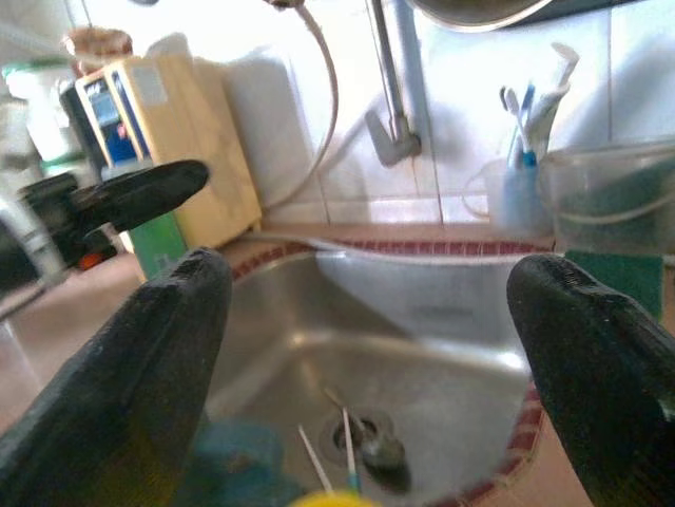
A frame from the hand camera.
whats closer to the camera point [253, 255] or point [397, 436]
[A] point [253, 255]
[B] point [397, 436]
B
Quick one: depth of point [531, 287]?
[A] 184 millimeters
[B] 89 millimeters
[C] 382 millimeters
B
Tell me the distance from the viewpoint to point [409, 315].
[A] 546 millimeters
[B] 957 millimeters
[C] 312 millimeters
A
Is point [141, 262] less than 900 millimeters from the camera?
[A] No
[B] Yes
B
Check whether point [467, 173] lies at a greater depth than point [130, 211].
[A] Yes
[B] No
A
